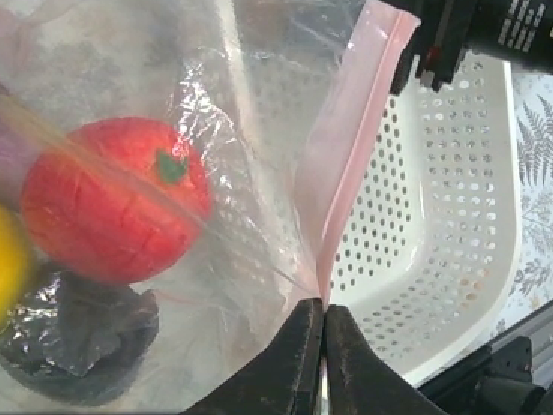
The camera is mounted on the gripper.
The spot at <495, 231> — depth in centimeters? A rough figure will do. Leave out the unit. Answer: 45
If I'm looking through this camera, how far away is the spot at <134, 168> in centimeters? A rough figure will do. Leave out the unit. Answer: 23
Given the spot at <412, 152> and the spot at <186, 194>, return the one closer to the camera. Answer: spot at <186, 194>
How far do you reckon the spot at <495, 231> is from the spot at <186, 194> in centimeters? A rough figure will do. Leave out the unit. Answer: 31
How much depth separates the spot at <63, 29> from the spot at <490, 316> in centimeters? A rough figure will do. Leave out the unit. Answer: 12
